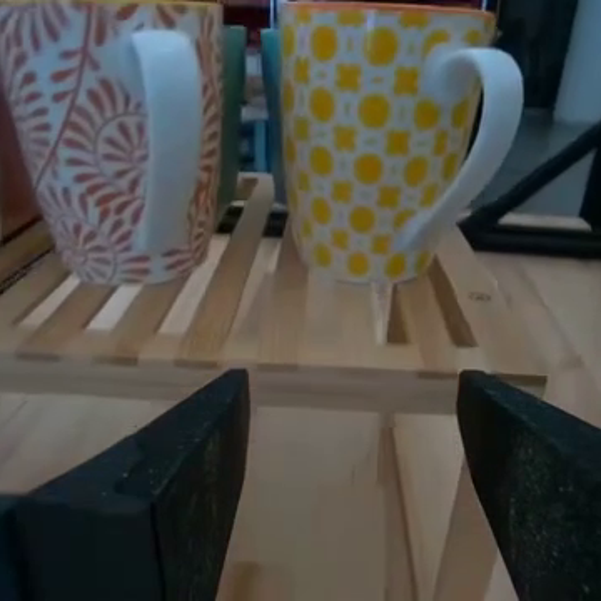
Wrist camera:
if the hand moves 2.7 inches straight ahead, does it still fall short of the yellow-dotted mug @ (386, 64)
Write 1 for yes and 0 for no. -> 1
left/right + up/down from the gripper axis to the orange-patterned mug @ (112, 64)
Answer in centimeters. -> It's 7.7 centimeters left and 6.9 centimeters up.
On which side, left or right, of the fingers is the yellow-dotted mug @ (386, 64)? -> Right.
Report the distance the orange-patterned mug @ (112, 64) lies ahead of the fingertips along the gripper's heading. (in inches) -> About 3.7 inches, forward only.
